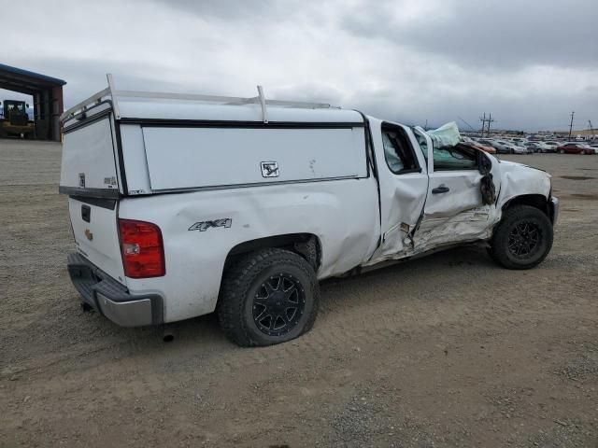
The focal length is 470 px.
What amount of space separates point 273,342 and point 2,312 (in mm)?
2687

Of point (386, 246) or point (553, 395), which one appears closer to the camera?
point (553, 395)

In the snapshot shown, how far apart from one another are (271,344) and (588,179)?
68.2 ft

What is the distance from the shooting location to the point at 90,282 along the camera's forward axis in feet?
13.0

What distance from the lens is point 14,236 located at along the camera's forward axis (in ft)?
23.6

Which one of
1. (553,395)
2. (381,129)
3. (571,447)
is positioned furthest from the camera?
(381,129)

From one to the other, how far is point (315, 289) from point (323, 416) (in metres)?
1.22

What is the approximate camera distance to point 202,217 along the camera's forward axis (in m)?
3.27

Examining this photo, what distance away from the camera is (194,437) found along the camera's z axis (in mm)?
2723

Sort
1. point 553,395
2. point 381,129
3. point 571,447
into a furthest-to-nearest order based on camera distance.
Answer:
point 381,129, point 553,395, point 571,447

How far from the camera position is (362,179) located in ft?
13.7

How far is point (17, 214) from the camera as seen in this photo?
29.0 feet

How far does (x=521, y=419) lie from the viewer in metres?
2.86

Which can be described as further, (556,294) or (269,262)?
(556,294)

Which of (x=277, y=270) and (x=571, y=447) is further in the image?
(x=277, y=270)

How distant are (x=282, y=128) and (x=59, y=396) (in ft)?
8.22

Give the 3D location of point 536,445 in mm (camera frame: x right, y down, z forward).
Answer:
(1344, 1254, 2633)

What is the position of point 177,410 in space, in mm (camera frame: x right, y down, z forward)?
(-778, 1189, 2973)

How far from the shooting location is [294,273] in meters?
3.76

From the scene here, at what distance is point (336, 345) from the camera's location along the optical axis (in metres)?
3.81

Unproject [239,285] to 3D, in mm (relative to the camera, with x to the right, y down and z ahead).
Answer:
(-449, 463, 3525)

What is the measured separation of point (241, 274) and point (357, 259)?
1.29 m

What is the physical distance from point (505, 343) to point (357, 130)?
86.6 inches
